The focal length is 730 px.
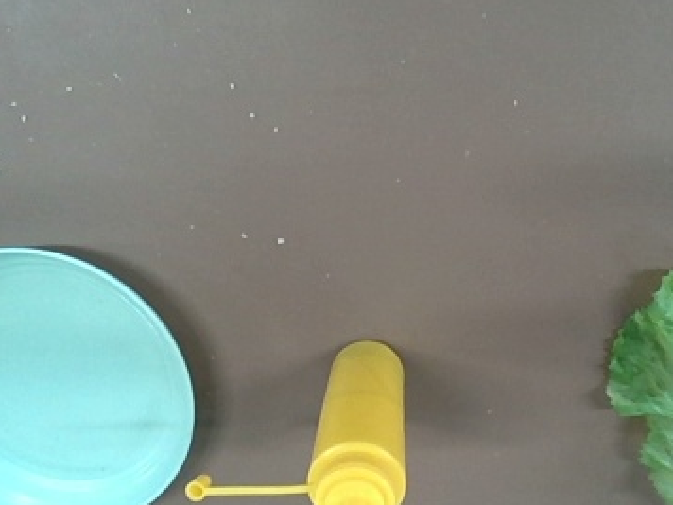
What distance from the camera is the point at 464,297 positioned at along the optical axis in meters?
0.456

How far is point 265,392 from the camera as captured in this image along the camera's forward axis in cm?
48.7

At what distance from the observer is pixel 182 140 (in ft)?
1.473

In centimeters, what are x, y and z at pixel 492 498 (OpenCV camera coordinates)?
(10.8, 17.1, 49.1)

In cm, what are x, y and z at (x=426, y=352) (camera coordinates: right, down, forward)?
(5.8, 6.5, 46.8)

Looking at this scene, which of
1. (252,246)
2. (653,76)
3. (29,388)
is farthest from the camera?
(29,388)

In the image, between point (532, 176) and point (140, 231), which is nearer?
point (532, 176)

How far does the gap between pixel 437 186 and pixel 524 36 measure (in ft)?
0.319

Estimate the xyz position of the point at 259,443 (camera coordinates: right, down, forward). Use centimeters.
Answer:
(-5.2, 13.1, 49.8)

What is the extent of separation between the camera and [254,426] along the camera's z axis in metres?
0.495

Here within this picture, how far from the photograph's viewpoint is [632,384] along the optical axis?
448 mm

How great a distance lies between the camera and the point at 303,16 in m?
0.423

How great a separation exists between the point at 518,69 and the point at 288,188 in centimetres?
15.2

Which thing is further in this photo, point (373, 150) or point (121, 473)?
point (121, 473)

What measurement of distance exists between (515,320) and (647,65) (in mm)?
169

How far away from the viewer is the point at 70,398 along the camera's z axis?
49.9 centimetres

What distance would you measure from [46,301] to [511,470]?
325mm

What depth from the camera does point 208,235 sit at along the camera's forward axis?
463 mm

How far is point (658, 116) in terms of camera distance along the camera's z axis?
1.362 feet

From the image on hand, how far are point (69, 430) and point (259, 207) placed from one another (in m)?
0.207

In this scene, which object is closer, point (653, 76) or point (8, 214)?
point (653, 76)

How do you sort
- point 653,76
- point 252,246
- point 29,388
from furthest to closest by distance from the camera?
point 29,388 > point 252,246 > point 653,76

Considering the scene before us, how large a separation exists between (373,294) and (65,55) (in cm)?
22.8
